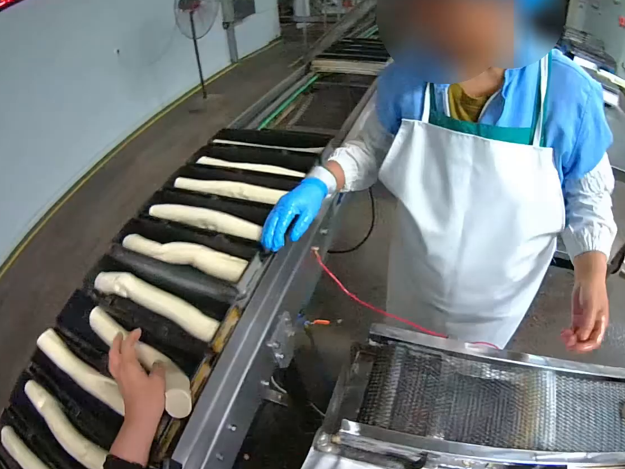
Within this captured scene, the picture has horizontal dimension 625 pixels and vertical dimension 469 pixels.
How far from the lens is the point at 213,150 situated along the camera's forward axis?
95.8cm

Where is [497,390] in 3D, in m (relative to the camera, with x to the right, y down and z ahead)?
(0.331, 0.283, 0.512)

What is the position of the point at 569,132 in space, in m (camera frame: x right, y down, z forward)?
(0.393, -0.165, 0.406)

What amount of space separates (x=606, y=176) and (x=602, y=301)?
241mm

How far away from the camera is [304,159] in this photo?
2.961 ft

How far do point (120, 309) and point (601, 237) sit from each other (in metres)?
0.907

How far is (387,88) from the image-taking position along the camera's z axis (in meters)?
0.600

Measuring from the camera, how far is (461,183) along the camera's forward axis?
0.507 meters

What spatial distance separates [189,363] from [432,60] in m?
0.627

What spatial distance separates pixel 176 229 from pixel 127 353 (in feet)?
1.123

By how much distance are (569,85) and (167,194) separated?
2.958 ft

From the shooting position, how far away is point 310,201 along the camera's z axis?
654 mm

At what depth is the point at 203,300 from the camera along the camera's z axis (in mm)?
588

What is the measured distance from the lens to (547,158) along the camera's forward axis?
17.03 inches

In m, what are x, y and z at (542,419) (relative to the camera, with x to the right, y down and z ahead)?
(0.409, 0.335, 0.452)

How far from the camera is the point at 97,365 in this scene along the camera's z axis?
45.9 cm

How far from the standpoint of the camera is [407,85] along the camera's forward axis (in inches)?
21.63

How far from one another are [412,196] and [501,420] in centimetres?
43.5
